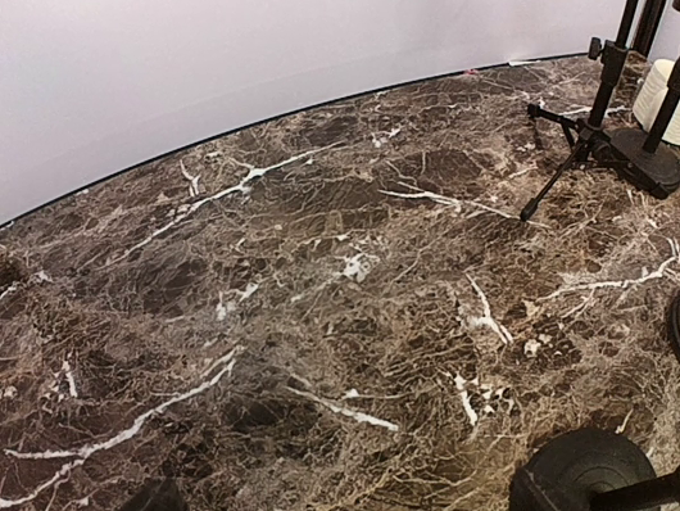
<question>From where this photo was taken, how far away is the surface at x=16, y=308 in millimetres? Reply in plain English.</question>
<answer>The surface at x=16, y=308 appears at a camera distance of 364 mm.</answer>
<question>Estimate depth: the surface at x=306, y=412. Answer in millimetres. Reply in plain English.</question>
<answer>Relative to the camera, the surface at x=306, y=412 sits at a depth of 296 mm.</answer>
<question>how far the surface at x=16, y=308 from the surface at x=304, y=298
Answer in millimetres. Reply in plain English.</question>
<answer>Measured in 3D, the distance from the surface at x=16, y=308 to the surface at x=304, y=298 is 304 mm.</answer>
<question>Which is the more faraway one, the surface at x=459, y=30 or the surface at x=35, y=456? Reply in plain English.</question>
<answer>Of the surface at x=459, y=30 and the surface at x=35, y=456, the one with the larger depth is the surface at x=459, y=30.</answer>
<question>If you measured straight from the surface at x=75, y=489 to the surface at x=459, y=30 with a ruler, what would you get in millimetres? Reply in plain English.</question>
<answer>Taking depth into account, the surface at x=75, y=489 and the surface at x=459, y=30 are 678 mm apart.</answer>
